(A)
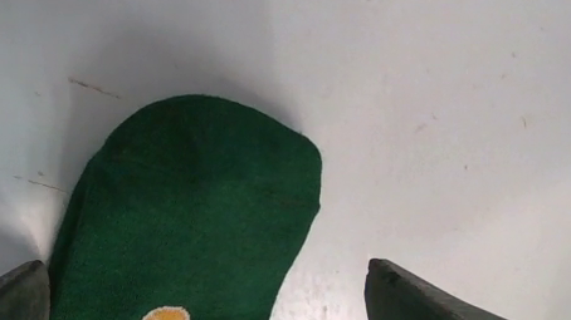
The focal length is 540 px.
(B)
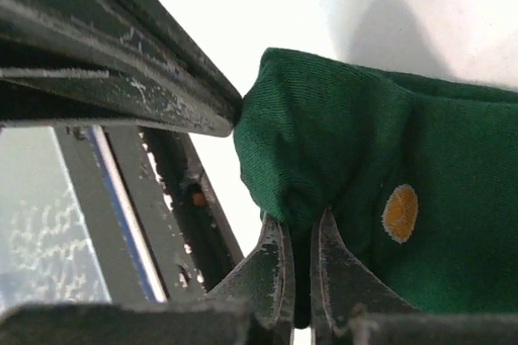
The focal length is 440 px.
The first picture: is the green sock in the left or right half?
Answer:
Left
